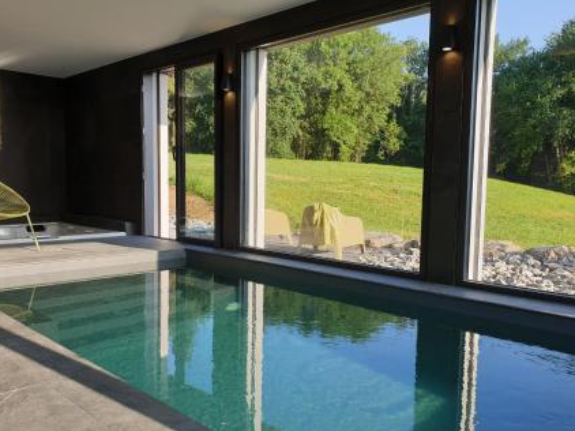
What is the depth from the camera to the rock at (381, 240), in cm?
535.9
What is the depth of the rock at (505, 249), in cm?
449.6
